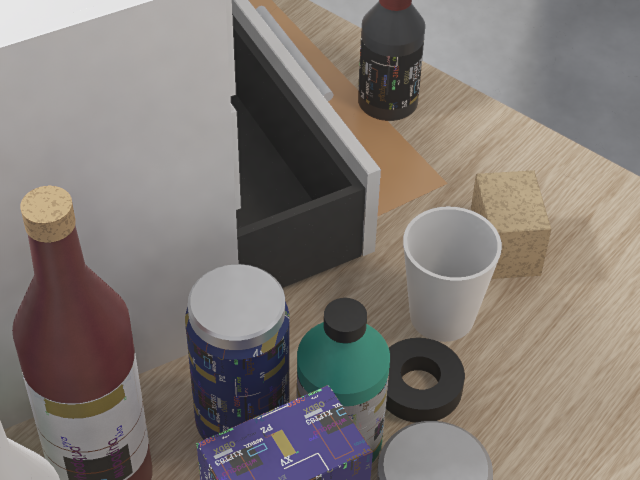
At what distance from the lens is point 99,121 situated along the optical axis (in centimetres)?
84.4

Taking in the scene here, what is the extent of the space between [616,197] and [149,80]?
52.2 cm

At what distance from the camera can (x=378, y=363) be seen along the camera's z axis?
0.922 meters

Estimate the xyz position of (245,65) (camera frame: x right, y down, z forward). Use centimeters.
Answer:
(-6.8, -16.0, 120.0)

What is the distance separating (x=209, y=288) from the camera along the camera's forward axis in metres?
0.922

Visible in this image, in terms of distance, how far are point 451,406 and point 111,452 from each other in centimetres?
27.5

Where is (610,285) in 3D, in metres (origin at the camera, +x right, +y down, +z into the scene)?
(0.250, 0.039, 1.124)

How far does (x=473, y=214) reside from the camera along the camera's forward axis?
104.9 centimetres

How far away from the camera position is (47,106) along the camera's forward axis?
2.670 ft

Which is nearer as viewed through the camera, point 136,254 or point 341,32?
point 136,254

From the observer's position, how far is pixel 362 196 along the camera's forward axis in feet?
3.505

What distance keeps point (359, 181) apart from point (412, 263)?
0.305 feet

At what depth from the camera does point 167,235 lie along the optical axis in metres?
0.954

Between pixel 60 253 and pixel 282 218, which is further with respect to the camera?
pixel 282 218

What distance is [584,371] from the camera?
106.4 cm

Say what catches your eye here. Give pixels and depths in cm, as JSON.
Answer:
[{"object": "jar", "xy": [237, 347], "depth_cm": 90.1}, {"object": "box", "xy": [514, 220], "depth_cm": 108.9}]

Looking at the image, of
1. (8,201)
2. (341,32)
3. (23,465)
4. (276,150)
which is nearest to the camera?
(23,465)

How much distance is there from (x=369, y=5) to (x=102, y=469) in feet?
6.798
